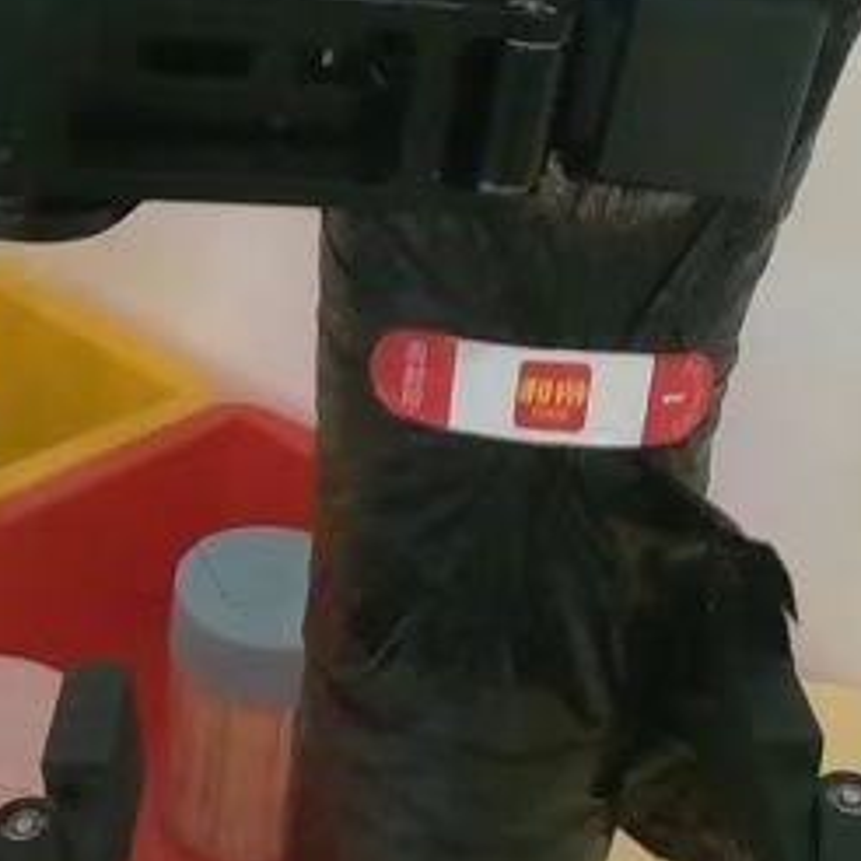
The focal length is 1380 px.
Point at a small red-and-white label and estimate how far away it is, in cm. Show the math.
Location: (614, 400)
Edge pixels: (374, 378), (716, 405)
Size in pixels = √((716 − 374)² + (405 − 378)²) = 343 px
Real size ≈ 3.9 cm
Depth = focal length × real size / size in pixels = 1380 × 3.9 / 343 = 15.7 cm
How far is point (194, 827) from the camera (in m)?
0.36
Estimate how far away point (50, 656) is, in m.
0.42
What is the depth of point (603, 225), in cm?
14.0
